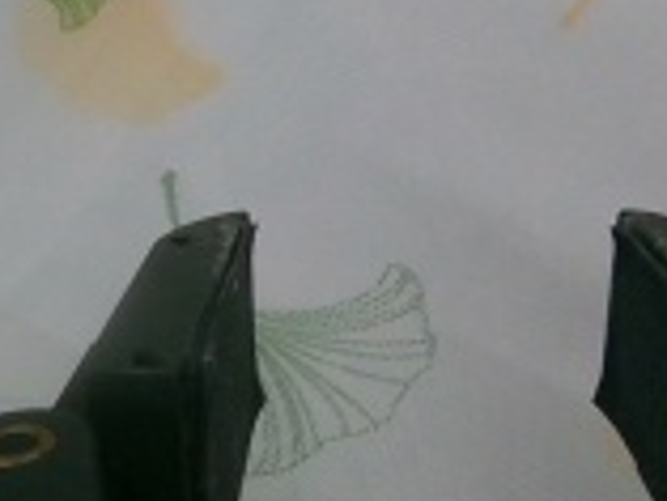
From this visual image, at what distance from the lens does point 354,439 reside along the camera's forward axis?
14.3cm

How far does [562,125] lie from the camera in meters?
0.159

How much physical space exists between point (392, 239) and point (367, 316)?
14 millimetres

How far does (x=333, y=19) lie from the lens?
18.0cm

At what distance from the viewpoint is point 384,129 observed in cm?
16.6

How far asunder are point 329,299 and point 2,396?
58mm

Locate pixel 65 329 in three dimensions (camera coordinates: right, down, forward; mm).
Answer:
(-46, 14, 162)

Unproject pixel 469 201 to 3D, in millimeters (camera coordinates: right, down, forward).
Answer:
(23, -8, 156)

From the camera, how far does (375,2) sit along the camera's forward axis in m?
0.180

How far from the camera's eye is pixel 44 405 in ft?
0.512

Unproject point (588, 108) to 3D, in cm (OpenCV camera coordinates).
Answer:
(4.4, -2.5, 15.9)

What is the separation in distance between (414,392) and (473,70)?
2.42 inches

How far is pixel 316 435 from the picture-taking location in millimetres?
145

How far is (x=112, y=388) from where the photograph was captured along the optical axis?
0.073 m

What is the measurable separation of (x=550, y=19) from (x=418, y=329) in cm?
6.4

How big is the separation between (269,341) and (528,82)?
0.065 meters

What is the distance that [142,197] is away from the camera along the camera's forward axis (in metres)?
0.171

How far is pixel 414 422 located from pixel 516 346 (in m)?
0.020
